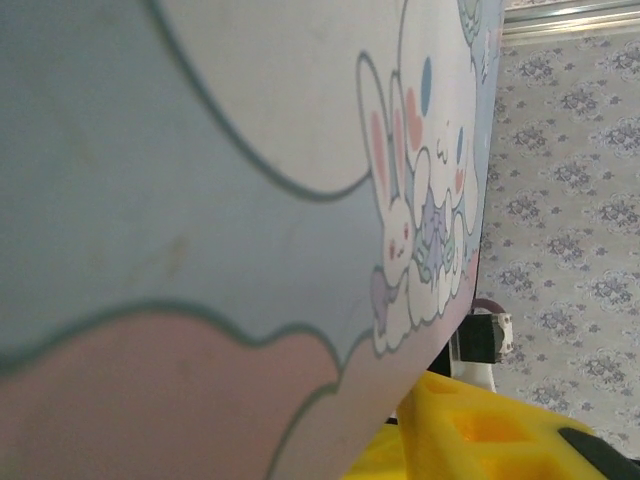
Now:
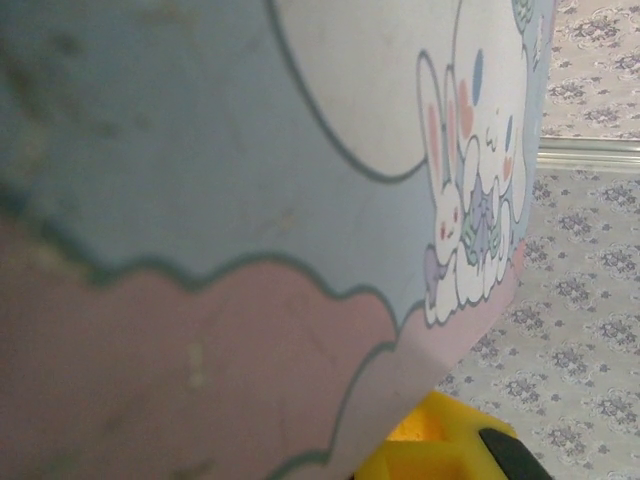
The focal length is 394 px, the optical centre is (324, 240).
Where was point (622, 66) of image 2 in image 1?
out of view
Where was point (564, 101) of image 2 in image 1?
out of view
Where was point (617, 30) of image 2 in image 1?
out of view
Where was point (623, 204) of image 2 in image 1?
out of view
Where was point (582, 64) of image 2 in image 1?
out of view
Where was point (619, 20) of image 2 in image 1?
out of view
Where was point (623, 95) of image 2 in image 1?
out of view
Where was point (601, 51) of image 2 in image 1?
out of view
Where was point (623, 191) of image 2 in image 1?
out of view
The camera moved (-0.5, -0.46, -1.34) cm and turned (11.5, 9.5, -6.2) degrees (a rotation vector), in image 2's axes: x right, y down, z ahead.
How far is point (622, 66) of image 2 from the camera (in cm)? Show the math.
Same point in image 1: out of view, so can't triangulate
Depth ≈ 51.9 cm
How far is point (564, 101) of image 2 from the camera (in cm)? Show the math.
Same point in image 1: out of view, so can't triangulate
Depth ≈ 60.1 cm
